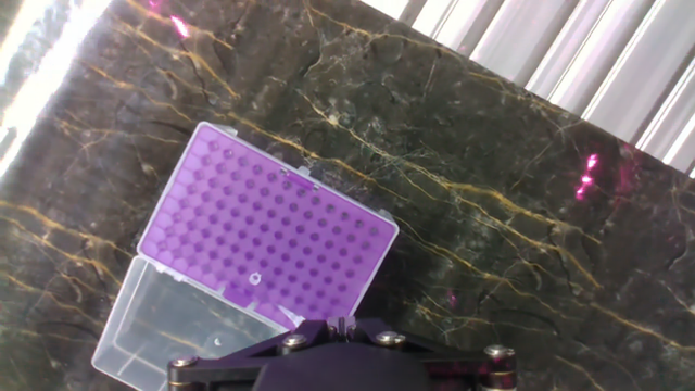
Question: the depth at the spot at (379, 27) (centimetres)? No need to be exact.
Answer: About 30 centimeters

Question: What depth would a depth sensor at the camera report for the spot at (480, 93) (centimetres)? No need to be exact.
Answer: About 30 centimeters

Question: How far into the scene is the spot at (287, 193), counting from the camera (centimetres)? No need to be exact.
Answer: About 27 centimeters

